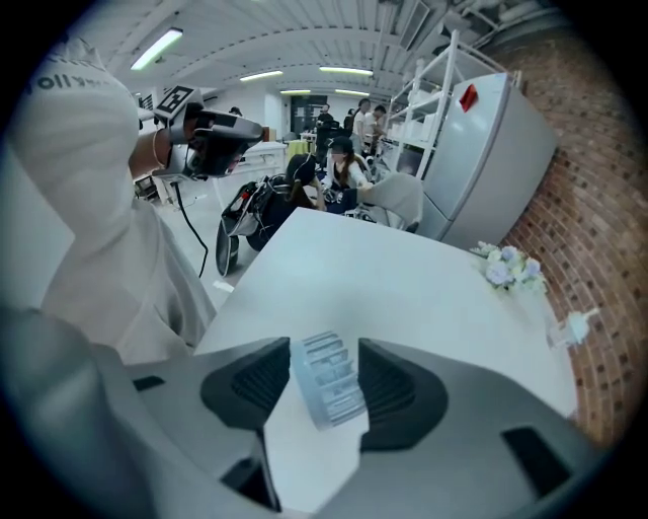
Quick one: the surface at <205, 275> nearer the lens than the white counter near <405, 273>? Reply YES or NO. NO.
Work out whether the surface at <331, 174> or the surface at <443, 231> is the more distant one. The surface at <331, 174>.
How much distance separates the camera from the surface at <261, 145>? Around 1.298m.
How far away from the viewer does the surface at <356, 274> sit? Around 0.307m.
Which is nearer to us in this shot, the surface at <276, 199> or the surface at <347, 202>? The surface at <276, 199>.
